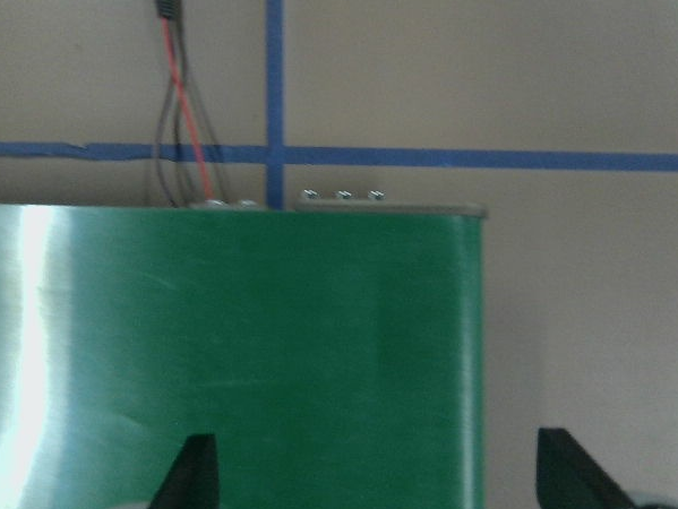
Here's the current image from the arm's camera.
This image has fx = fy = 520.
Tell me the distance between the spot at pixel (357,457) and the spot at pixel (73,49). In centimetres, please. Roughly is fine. about 27 centimetres
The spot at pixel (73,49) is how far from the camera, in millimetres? about 292 millimetres
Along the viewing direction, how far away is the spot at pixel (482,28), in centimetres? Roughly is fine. about 29 centimetres
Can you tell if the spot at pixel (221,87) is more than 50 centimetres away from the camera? no
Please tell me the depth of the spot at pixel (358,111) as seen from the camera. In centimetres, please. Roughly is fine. about 29 centimetres
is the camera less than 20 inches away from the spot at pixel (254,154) yes
